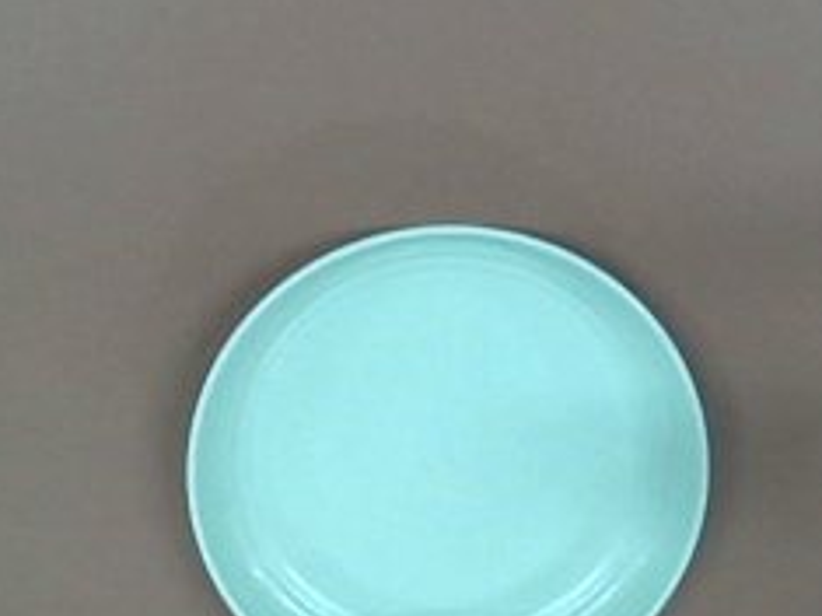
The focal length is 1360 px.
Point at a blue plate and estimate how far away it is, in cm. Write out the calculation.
Position in the image: (445, 460)
Endpoints: (190, 470), (708, 470)
Size in the image = 708 - 190 = 518 px
Physical size ~ 19.7 cm
Depth = focal length * physical size / size in the image = 1360 * 19.7 / 518 = 51.7 cm
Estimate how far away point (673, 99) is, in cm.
50.6
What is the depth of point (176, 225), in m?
0.514
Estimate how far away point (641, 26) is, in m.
0.500
